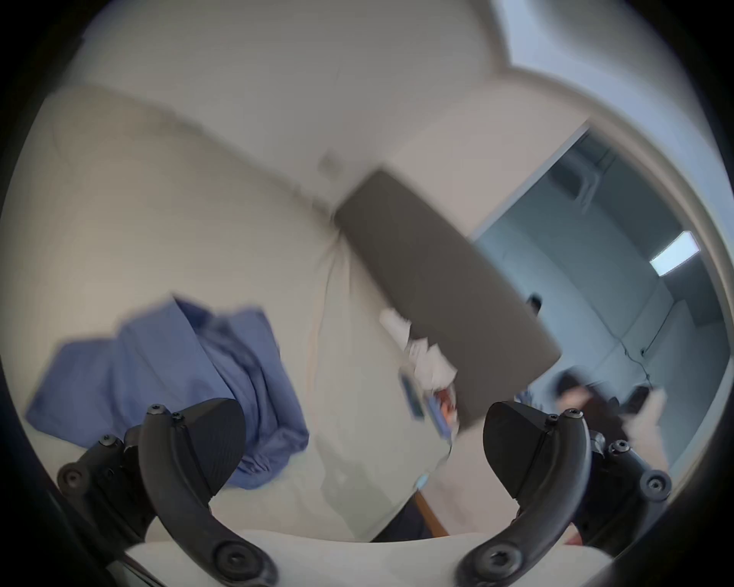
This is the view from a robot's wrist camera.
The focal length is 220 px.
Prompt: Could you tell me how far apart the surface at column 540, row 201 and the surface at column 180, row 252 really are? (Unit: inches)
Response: About 147.7 inches

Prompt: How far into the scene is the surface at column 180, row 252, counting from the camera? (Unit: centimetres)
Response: About 34.7 centimetres

